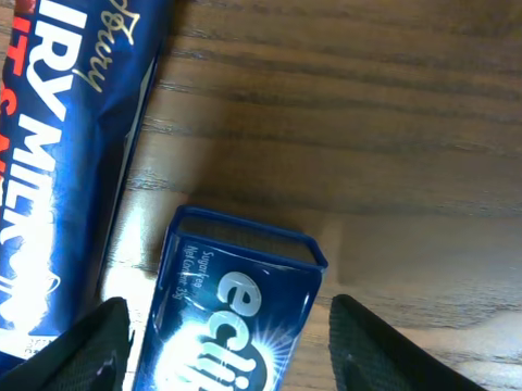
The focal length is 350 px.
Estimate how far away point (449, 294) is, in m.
0.106
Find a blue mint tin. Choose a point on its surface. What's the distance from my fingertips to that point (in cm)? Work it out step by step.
Where the fingertips would meet: at (223, 323), depth ≈ 9.5 cm
Blue mint tin: at (243, 266), depth ≈ 8.0 cm
Ahead = object depth - fingertip depth = 8.0 - 9.5 = -1.5 cm
Right of the fingertips ≈ 0.5 cm
Down from the fingertips ≈ -1.8 cm
Straight-line distance = √(ahead² + right² + down²) = √((-1.5)² + 0.5² + (-1.8)²) = 2.4 cm
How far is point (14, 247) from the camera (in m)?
0.081
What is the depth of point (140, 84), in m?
0.080
